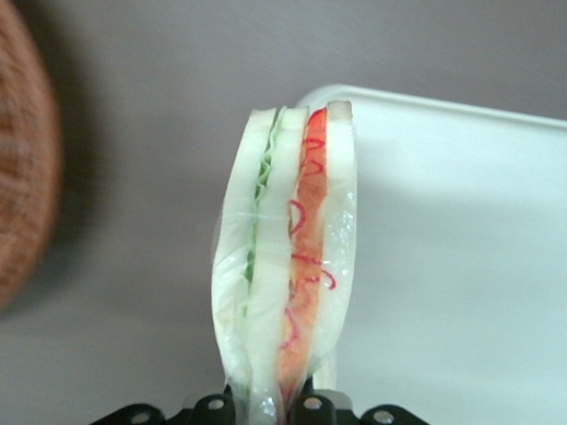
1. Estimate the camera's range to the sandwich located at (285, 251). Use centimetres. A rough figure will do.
Looks like 13cm.
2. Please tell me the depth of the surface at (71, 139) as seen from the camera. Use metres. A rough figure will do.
Around 0.30m.
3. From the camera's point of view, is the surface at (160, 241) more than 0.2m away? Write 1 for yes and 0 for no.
1
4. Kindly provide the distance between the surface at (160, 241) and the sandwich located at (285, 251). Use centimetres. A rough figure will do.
Around 20cm.
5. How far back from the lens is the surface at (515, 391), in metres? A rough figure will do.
It's 0.31m away.
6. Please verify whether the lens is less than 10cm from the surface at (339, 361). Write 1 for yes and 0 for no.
0
